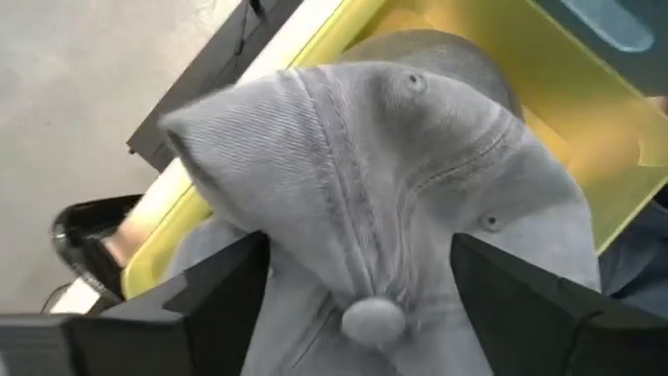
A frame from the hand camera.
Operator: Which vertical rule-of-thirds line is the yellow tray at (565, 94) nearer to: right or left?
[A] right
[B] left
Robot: [A]
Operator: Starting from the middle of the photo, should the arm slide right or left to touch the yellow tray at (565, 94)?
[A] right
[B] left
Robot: [A]
